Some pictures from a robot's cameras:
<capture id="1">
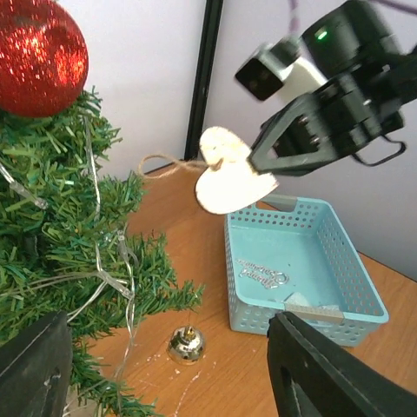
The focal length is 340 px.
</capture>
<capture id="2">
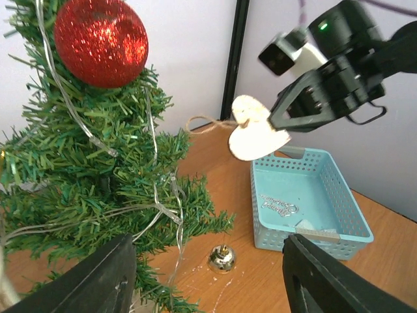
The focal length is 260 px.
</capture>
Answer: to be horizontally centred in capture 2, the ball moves right.
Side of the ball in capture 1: left.
